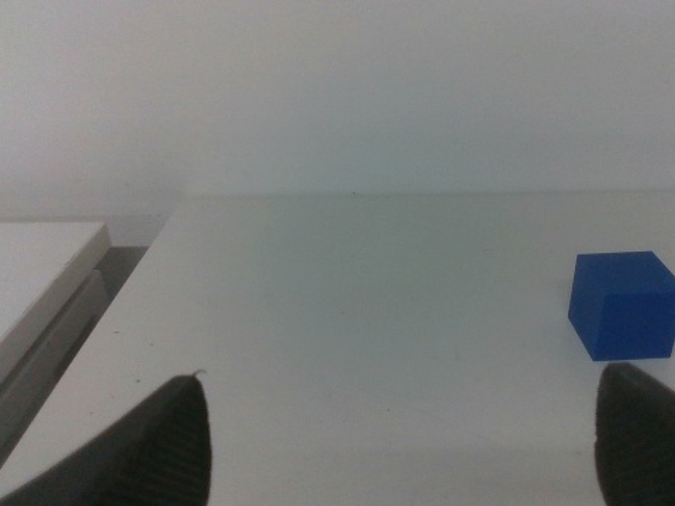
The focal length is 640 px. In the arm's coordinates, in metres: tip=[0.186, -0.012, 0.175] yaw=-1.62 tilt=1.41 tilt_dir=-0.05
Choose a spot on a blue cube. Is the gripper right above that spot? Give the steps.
Blue cube: at (627, 305)
Where the gripper would land: below the picture
Gap right in the picture: about 0.147 m
Gap up in the picture: about 0.227 m
Picture right, in the arm's axes = (cos(yaw), sin(yaw)) = (cos(-1.62), sin(-1.62)) = (-0.049, -0.999)
Picture up, in the arm's axes = (-sin(yaw), cos(yaw)) = (0.999, -0.049)
Move = gap right * picture right + gap up * picture up = 0.147 * (-0.049, -0.999) + 0.227 * (0.999, -0.049) = (0.220, -0.158) m
Goal = tip + move = (0.186, -0.012) + (0.220, -0.158) = (0.406, -0.170) m
Distance to move = sqrt(0.220^2 + (-0.158)^2) = 0.271 m
Lined up (within 0.02 m)? 0.271 >= 0.02, so no
